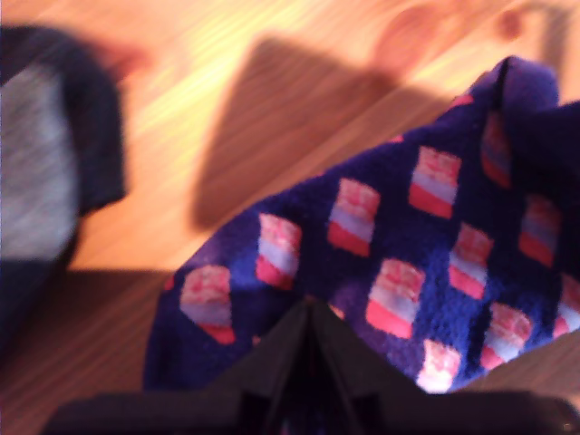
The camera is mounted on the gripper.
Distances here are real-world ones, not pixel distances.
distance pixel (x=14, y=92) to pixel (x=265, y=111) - 7.4 cm
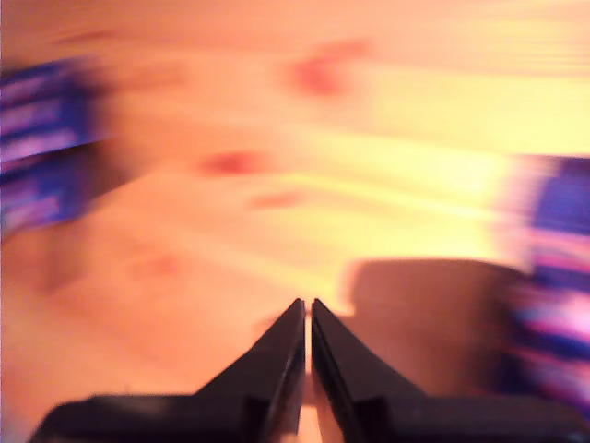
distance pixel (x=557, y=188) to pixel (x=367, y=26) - 14.9 cm
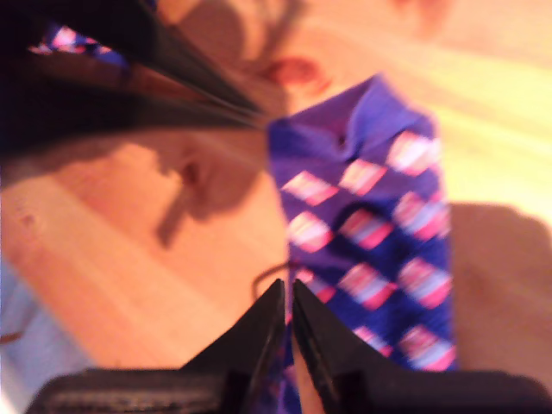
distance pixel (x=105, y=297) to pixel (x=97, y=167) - 10.4 cm
